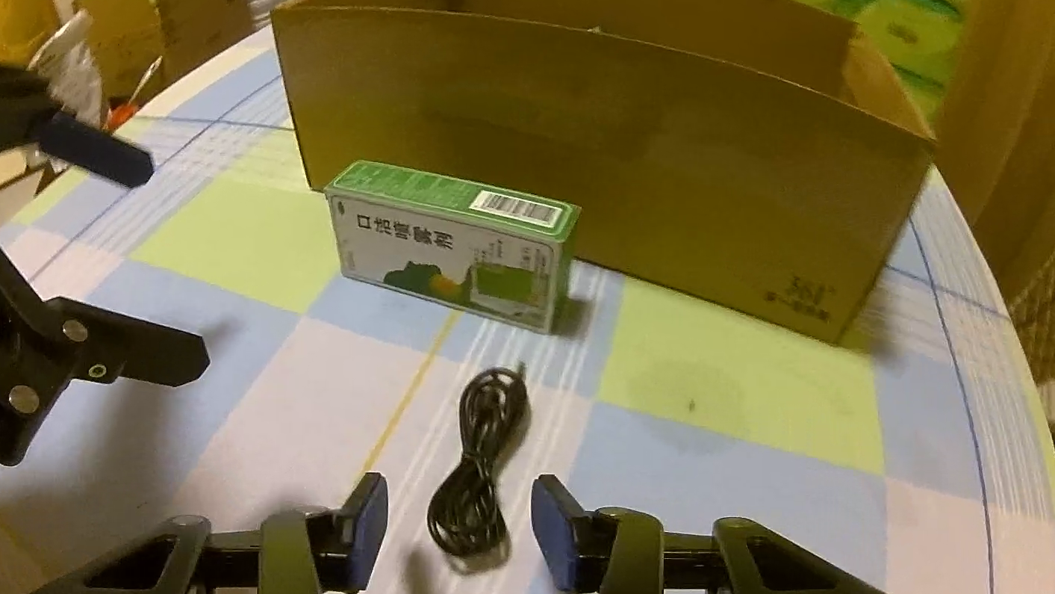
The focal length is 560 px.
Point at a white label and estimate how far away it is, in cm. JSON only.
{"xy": [519, 208], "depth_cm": 23.4}
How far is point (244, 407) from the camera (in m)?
0.236
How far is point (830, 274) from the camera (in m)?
0.224
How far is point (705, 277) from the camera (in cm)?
26.3
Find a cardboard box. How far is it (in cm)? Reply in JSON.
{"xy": [743, 155], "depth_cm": 20.6}
